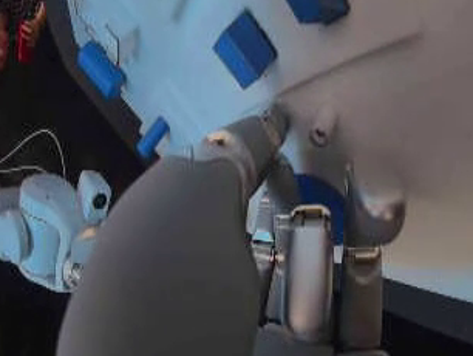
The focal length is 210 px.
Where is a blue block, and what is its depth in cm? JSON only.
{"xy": [243, 47], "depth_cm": 7.2}
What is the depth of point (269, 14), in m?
0.068
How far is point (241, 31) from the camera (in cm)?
7.2
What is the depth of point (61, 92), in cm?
47.6
